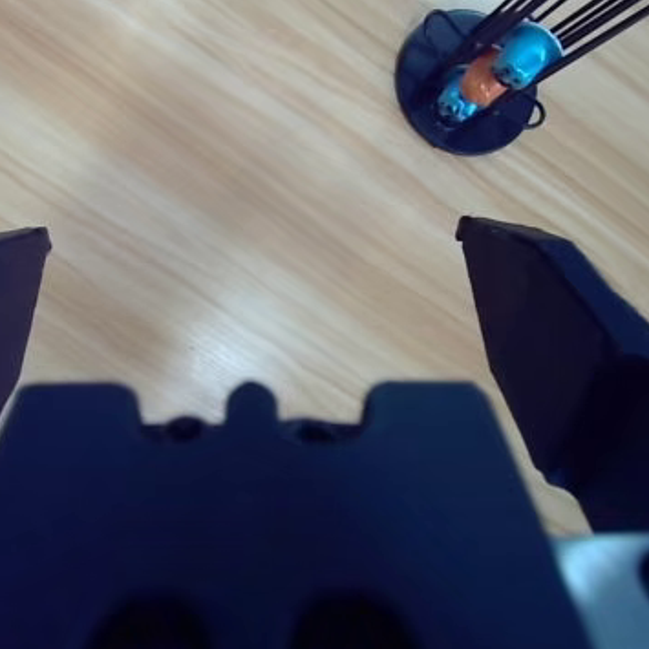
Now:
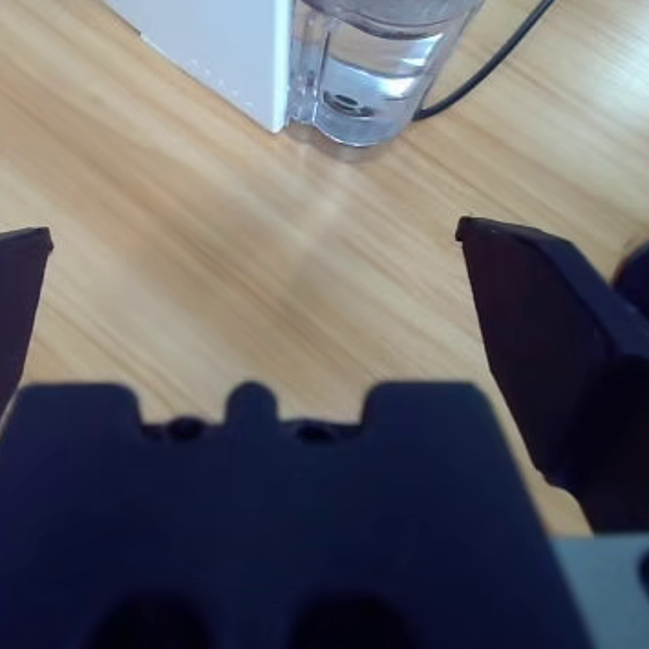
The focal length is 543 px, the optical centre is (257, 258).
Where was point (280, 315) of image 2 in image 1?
[119, 95]
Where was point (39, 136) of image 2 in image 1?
out of view
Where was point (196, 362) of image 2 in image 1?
[43, 141]
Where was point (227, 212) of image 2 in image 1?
[58, 0]
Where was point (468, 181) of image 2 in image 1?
out of view
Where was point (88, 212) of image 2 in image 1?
out of view
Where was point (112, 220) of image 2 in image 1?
out of view
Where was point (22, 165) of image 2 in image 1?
out of view
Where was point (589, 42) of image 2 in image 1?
out of view
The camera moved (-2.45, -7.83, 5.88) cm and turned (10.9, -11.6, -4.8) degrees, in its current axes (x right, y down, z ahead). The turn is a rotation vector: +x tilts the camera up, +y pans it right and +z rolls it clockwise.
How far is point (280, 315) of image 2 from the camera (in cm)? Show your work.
Match in image 1: (119, 95)
Lens distortion: small
Without the rotation = (119, 95) rotated by (-10.9, 11.6, 4.8) degrees = (244, 200)
Disparity in y = 200 - 315 = -115 px
Pixels from centre = 200 - 258 = -58 px
Depth = (focal length * move down - pixels from centre * move ahead) / disparity = (543 * (-7.83) - (-58) * 5.88) / (-115) = (-4251.69 - (-341.04)) / (-115) = -3910.65 / (-115) = 34.0 cm
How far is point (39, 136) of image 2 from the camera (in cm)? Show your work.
Match in image 1: out of view, so can't triangulate
Depth by eye ≈ 37.4 cm
